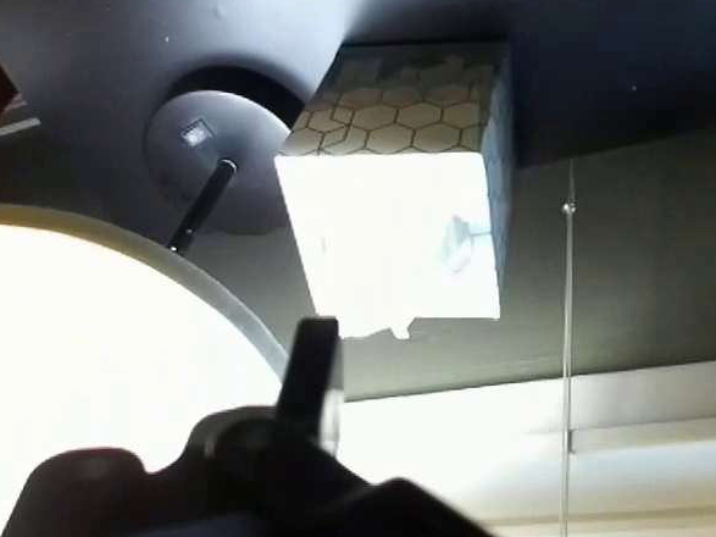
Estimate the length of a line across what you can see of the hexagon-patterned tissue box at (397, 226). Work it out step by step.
True size ≈ 17.3 cm
Edges: (390, 48), (402, 336)
Size in the image = √((402 - 390)² + (336 - 48)²) = 288 px
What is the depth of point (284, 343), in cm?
75.8
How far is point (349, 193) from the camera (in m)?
0.473
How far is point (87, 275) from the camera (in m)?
0.356
